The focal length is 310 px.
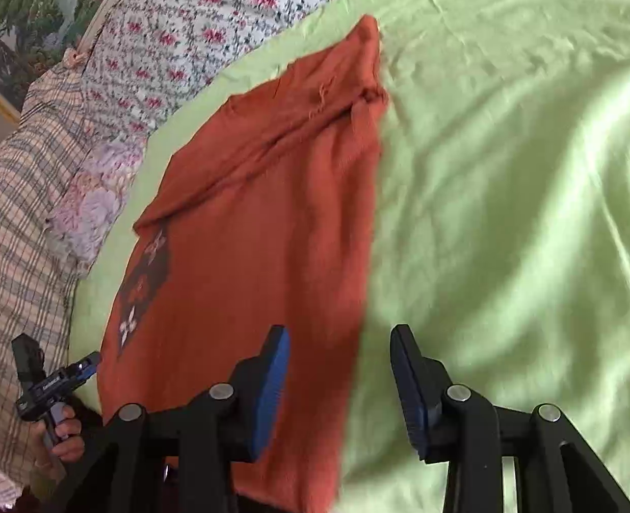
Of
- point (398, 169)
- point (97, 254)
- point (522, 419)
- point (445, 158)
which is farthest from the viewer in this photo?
point (97, 254)

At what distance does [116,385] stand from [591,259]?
0.452m

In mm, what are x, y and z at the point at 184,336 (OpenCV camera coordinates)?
(-116, 69, 255)

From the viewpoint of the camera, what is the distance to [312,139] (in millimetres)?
271

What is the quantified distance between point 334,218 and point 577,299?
0.137 m

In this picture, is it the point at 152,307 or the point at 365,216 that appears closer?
the point at 365,216

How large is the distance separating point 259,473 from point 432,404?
118 millimetres

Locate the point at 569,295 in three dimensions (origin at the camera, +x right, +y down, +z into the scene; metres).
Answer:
(0.092, 0.015, 0.087)

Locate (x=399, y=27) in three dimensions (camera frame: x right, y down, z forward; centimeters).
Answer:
(10.2, -29.1, 31.3)

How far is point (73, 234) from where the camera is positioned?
72.6cm

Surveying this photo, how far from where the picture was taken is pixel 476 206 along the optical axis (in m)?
0.132

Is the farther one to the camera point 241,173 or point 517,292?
point 241,173

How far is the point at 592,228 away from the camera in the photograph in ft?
0.292

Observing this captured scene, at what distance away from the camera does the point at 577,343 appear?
0.077 metres

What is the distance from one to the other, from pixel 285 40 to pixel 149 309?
0.532 meters

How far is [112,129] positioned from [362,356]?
106.8 centimetres

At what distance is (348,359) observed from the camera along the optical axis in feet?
0.449

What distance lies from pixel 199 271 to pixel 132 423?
0.237m

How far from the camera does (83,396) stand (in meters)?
0.453

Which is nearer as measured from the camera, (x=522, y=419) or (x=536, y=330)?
(x=522, y=419)

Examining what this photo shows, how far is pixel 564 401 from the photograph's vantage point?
7.2 centimetres

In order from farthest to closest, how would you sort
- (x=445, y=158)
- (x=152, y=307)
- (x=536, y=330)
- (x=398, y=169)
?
(x=152, y=307) → (x=398, y=169) → (x=445, y=158) → (x=536, y=330)

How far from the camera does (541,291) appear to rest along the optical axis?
0.094 m
